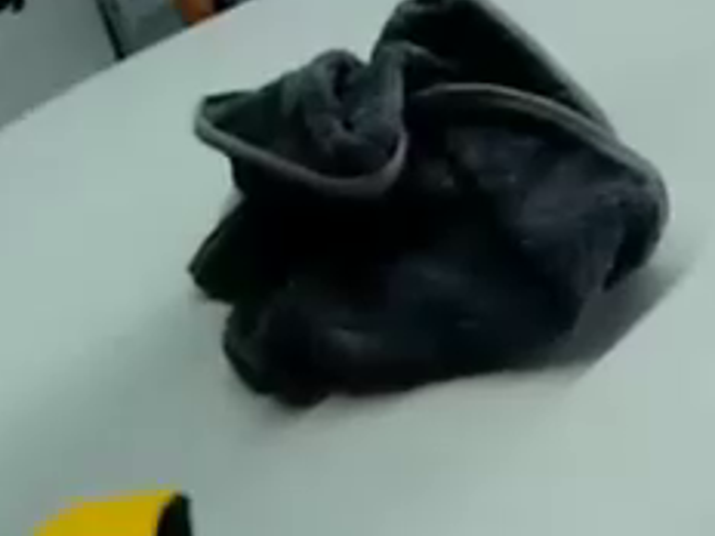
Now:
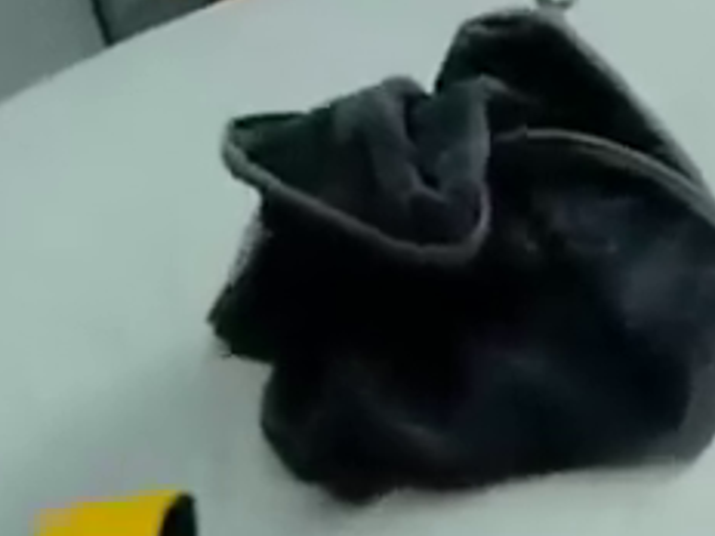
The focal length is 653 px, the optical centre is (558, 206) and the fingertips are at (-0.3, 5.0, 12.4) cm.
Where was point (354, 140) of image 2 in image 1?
[296, 104]
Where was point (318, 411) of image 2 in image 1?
[265, 327]
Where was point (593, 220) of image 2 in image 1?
[501, 157]
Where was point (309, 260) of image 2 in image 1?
[269, 210]
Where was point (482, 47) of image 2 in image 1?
[412, 22]
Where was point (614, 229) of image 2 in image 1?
[516, 162]
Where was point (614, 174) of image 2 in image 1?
[520, 117]
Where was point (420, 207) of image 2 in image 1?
[340, 149]
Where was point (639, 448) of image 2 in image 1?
[542, 352]
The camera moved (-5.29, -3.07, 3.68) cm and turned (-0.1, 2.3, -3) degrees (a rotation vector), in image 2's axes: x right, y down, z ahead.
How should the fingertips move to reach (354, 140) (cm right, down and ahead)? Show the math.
Match in image 1: (296, 104)
Lens distortion: too large to triangulate
Depth ~ 24.3 cm
Right of the camera ~ -7.9 cm
Down from the camera ~ -2.5 cm
From the fingertips = (right, down, depth) - fingertips = (-7.9, -2.5, 24.3) - (-0.3, 5.0, 12.4) = (-7.6, -7.5, 11.9) cm
Between the fingers? no
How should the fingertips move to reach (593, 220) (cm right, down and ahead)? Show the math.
Match in image 1: (501, 157)
Lens distortion: small
Corrected for the turn = (501, 157) rotated by (0.1, -2.3, 3) degrees = (477, 152)
Disparity in x = 477 - 593 = -116 px
Pixels from centre = 477 - 558 = -81 px
Depth = (focal length * move right - pixels from centre * move ahead) / disparity = (653 * (-5.29) - (-81) * 3.68) / (-116) = (-3454.37 - (-298.08)) / (-116) = -3156.29 / (-116) = 27.2 cm
Right of the camera = (x - centre x) * depth / focal length = (593 - 558) * 27.2 / 653 = 1.5 cm
Down from the camera = (y - centre y) * depth / focal length = (220 - 206) * 27.2 / 653 = 0.6 cm
From the fingertips = (right, down, depth) - fingertips = (1.5, 0.6, 27.2) - (-0.3, 5.0, 12.4) = (1.8, -4.4, 14.8) cm
Between the fingers? no
